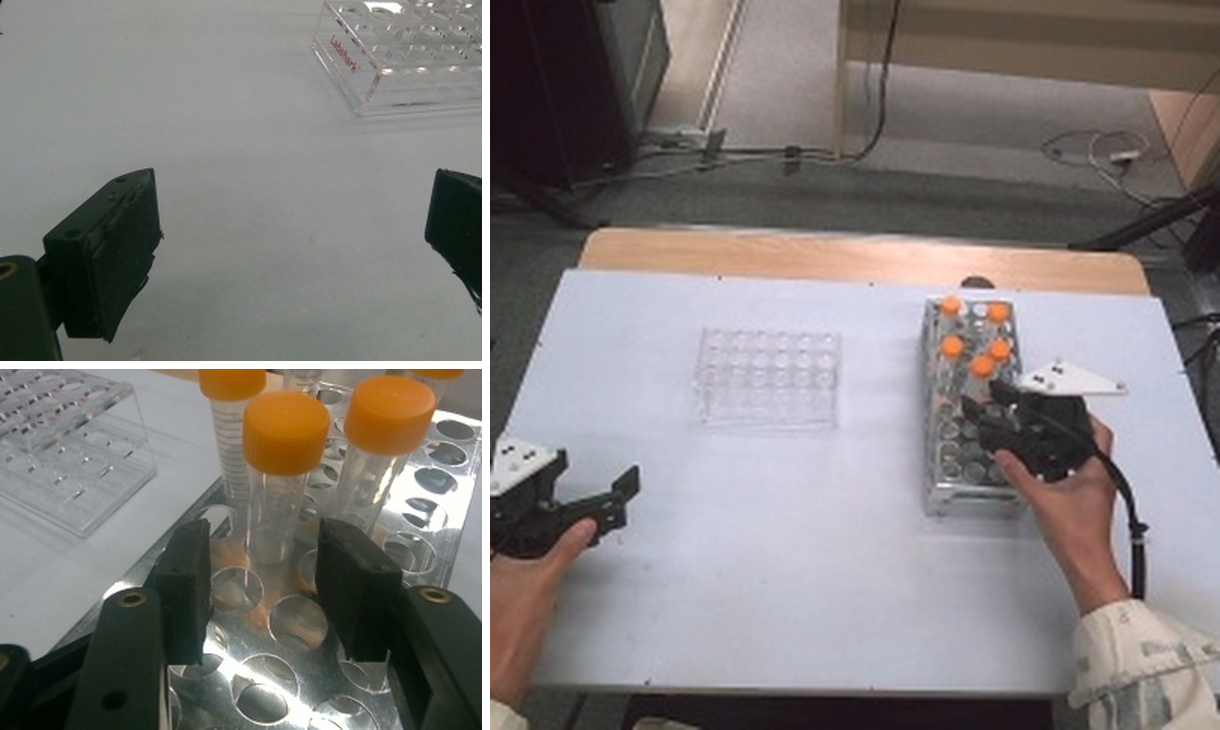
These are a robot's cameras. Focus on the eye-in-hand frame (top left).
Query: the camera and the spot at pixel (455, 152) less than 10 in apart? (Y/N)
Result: Y
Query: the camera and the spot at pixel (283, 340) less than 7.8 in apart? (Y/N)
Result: Y
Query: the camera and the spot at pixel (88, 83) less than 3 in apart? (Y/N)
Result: N
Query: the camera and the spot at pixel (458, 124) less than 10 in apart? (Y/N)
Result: Y
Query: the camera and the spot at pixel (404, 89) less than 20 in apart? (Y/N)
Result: Y
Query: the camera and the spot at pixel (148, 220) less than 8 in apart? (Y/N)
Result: Y
